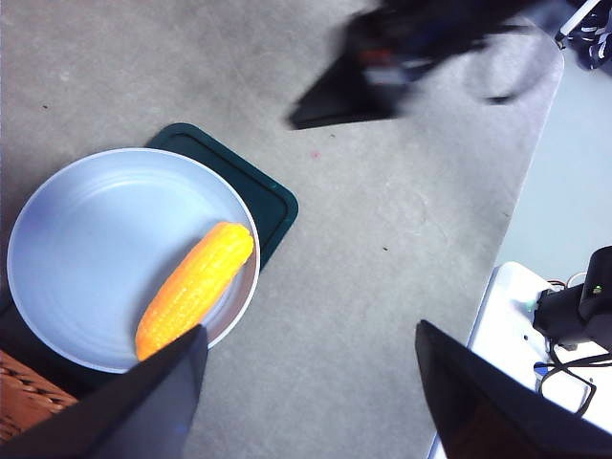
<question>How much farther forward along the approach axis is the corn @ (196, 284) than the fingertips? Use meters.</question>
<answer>approximately 0.221 meters</answer>
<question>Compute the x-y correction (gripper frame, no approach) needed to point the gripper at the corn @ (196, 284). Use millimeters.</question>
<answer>99 millimeters left, 100 millimeters down</answer>
